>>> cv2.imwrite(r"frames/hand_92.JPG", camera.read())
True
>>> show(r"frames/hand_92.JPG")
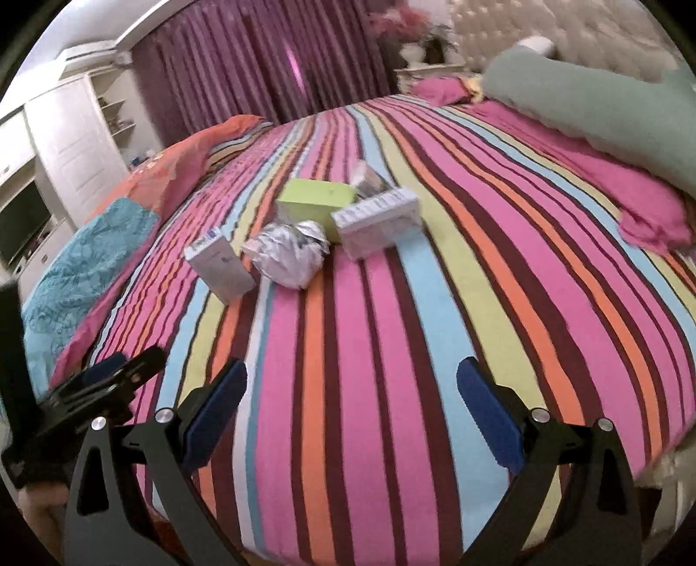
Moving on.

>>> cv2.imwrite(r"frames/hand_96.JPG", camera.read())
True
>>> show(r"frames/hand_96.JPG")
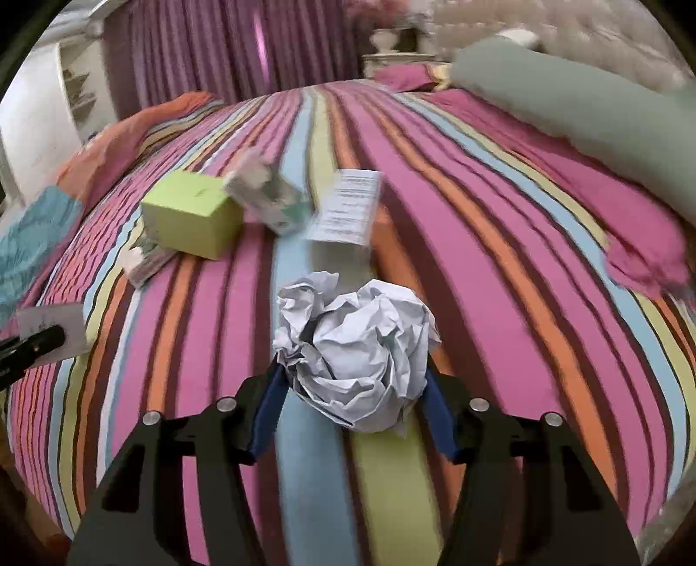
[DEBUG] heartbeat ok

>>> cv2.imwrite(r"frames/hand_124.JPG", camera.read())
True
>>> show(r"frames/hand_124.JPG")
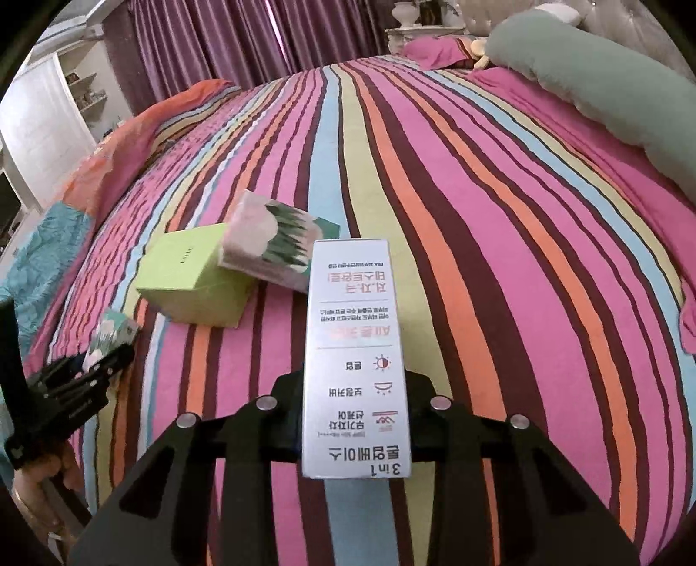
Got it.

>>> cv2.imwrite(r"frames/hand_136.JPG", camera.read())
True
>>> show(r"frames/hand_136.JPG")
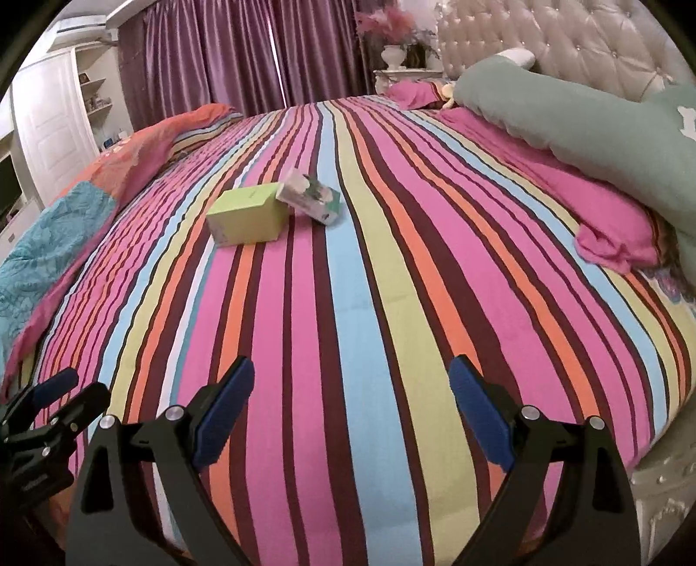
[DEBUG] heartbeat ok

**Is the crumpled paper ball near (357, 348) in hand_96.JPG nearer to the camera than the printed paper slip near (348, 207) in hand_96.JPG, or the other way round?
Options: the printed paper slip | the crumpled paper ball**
the crumpled paper ball

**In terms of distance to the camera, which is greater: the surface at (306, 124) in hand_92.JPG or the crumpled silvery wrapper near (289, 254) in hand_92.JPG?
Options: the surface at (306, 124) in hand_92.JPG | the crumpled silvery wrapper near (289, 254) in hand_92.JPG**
the surface at (306, 124) in hand_92.JPG

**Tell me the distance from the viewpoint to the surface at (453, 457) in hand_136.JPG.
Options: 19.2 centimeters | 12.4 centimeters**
12.4 centimeters

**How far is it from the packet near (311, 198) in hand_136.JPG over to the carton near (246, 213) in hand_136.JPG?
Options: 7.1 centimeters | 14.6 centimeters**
7.1 centimeters

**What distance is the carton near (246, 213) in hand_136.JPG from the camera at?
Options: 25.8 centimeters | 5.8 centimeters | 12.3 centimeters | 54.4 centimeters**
25.8 centimeters

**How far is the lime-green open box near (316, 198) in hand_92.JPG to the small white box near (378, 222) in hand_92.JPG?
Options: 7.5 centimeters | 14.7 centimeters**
7.5 centimeters

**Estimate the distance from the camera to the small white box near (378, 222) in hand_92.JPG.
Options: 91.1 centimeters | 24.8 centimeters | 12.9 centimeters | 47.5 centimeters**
24.8 centimeters

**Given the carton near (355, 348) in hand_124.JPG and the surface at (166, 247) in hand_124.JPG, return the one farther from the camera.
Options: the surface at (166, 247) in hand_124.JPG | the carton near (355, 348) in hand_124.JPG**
the surface at (166, 247) in hand_124.JPG

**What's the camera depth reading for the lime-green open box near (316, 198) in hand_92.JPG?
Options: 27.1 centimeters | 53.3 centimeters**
27.1 centimeters

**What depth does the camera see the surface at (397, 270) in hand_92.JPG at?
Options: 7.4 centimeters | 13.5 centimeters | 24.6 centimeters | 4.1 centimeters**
24.6 centimeters

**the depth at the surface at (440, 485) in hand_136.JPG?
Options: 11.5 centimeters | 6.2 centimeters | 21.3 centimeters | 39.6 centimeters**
11.5 centimeters

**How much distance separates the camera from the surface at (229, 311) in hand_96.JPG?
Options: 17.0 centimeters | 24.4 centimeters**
17.0 centimeters

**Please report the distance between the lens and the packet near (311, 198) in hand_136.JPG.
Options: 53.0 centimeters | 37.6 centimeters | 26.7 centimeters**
26.7 centimeters

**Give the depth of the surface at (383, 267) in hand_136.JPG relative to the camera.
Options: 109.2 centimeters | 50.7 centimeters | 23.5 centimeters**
23.5 centimeters

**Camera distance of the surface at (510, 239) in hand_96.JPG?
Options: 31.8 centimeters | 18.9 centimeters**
18.9 centimeters

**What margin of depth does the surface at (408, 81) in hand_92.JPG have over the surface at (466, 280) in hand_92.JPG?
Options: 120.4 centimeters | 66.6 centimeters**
120.4 centimeters

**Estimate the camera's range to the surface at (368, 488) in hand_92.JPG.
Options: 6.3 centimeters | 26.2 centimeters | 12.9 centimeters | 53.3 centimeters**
12.9 centimeters

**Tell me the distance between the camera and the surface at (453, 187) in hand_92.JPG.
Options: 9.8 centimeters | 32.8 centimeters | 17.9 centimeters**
32.8 centimeters

